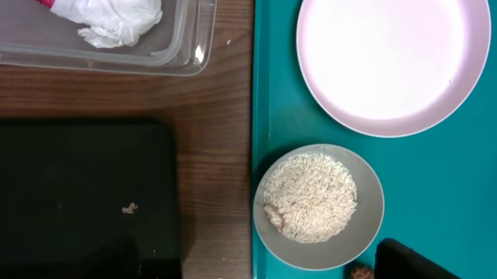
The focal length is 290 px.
The approach-axis offset between the TCP and the teal tray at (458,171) is 0.200 m.
Measured against the claw, the teal tray lies right.
